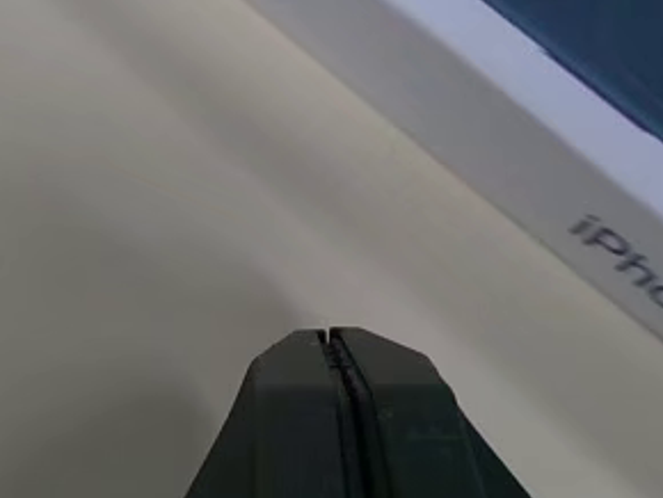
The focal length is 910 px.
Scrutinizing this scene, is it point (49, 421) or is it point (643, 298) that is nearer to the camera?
point (49, 421)

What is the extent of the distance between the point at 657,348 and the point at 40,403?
3.31 inches

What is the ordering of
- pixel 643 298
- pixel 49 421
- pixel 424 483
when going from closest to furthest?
pixel 424 483 → pixel 49 421 → pixel 643 298

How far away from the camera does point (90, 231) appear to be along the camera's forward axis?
11.6 cm

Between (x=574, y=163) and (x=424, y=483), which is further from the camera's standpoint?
(x=574, y=163)

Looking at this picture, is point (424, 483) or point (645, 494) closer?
point (424, 483)

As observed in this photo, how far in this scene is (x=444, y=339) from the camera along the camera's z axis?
0.12 m

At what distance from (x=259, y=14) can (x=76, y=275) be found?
4.9cm

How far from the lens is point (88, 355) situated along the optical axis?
4.27 inches

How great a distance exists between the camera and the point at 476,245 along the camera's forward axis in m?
0.13

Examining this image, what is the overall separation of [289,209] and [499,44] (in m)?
0.04

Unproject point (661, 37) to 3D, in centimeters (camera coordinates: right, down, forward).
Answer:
(4.0, -2.6, 11.5)

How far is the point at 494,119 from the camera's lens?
11.9cm

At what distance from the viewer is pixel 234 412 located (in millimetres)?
79

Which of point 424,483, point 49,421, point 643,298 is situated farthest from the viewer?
point 643,298

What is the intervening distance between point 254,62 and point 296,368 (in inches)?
2.52

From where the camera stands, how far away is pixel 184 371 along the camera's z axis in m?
0.11

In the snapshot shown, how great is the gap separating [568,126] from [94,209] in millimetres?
61

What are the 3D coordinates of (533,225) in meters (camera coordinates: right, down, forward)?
(0.028, -0.003, 0.129)

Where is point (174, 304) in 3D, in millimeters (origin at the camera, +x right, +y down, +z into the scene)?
(-20, 7, 114)

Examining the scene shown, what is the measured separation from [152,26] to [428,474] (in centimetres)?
8.6

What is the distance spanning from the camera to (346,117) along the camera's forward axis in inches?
5.19

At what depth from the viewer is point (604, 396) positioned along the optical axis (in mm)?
125
